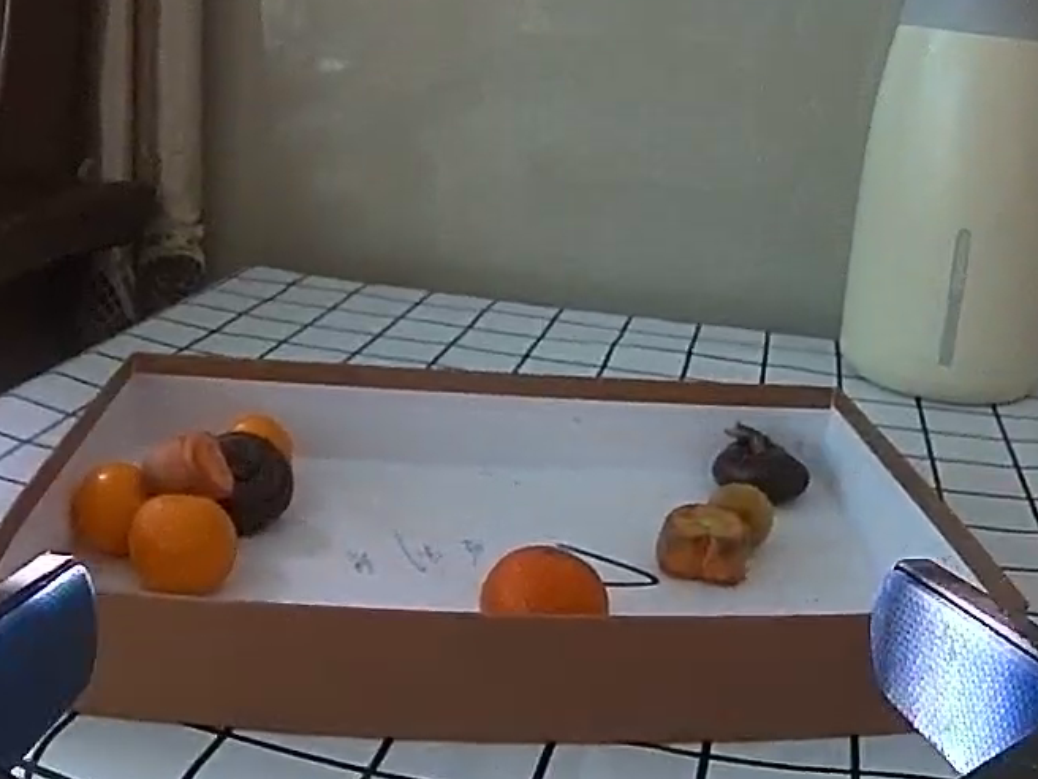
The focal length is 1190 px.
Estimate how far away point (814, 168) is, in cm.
79.7
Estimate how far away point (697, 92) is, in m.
0.808
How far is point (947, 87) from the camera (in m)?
0.638
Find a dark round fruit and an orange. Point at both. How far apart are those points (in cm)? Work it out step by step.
Dark round fruit: at (265, 486), depth ~ 46.2 cm
Orange: at (185, 543), depth ~ 40.5 cm
Gap across the image ~ 2.2 cm
Depth gap = 46.2 - 40.5 = 5.7 cm
Total distance = sqrt(gap across the image**2 + depth gap**2) = sqrt(2.2**2 + 5.7**2) = 6.1 cm
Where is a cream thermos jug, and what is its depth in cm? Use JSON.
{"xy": [959, 243], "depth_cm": 64.1}
